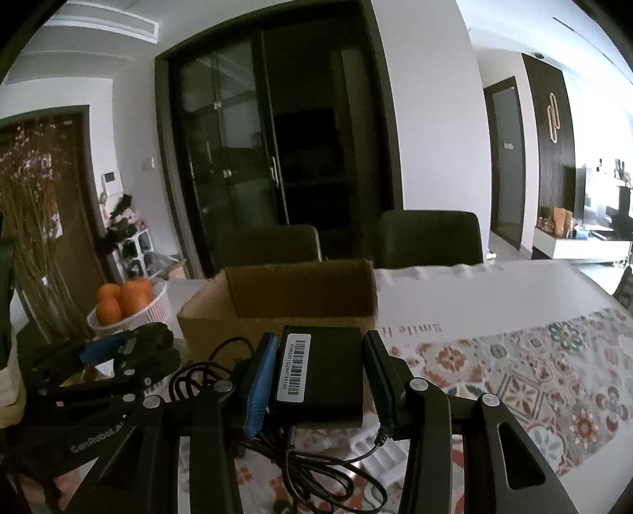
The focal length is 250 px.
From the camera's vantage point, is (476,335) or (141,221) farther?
(141,221)

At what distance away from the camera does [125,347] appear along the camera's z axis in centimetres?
12.2

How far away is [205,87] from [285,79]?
571 millimetres

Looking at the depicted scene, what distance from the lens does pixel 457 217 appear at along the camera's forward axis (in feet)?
2.415

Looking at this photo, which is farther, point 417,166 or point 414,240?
point 417,166

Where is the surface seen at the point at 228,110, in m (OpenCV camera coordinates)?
(-0.584, -0.981, 1.378)

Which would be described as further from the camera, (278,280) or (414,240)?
(414,240)

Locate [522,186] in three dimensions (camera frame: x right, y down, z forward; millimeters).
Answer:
(2350, -867, 2049)

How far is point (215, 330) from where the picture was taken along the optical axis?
0.242 m

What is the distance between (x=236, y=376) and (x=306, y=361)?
0.035m

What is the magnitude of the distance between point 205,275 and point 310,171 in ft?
3.746

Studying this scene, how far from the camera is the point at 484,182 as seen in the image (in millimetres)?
1213

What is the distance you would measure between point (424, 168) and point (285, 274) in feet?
4.013

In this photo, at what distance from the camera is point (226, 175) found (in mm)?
1555

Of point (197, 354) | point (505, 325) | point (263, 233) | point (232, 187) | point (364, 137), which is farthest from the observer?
point (232, 187)

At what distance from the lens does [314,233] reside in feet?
2.394

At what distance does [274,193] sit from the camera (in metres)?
1.536

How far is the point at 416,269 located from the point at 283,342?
570 mm

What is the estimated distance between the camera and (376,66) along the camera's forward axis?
3.627 ft

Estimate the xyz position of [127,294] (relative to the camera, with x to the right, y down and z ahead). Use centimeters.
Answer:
(-43.1, 7.7, 44.3)

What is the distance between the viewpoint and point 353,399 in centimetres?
8.9

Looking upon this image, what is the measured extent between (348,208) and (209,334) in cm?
149.7

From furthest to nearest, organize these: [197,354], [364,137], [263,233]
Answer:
1. [364,137]
2. [263,233]
3. [197,354]
